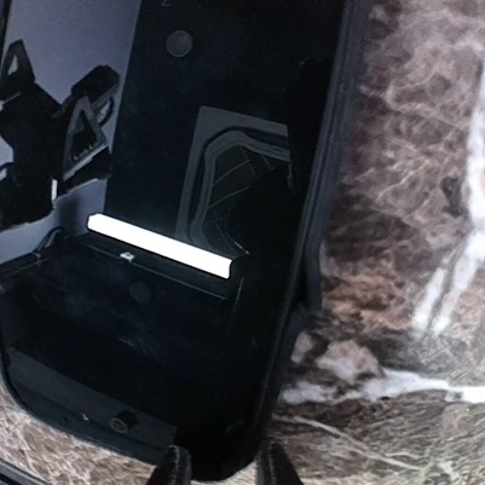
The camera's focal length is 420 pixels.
Input: Determine the vertical component, in the gripper camera image, of the phone seen at 167,117's offset from the gripper's pointing line. Report lengths in centimetres.
Output: 8 up
Input: camera to the phone seen at 167,117 distance pls
Report lengths in centimetres.
Output: 7
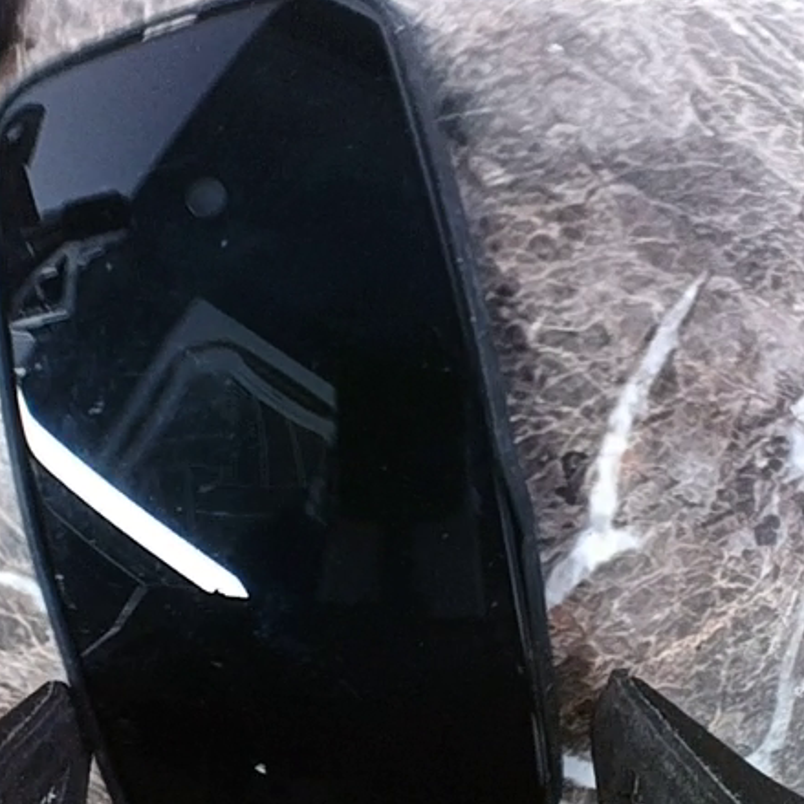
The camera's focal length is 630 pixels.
Input: Determine the vertical component, in the gripper camera image, of the phone seen at 277,513's offset from the gripper's pointing line. Report lengths in centimetres.
Output: 3 up
Input: camera to the phone seen at 277,513 distance pls
Report lengths in centimetres.
Output: 9
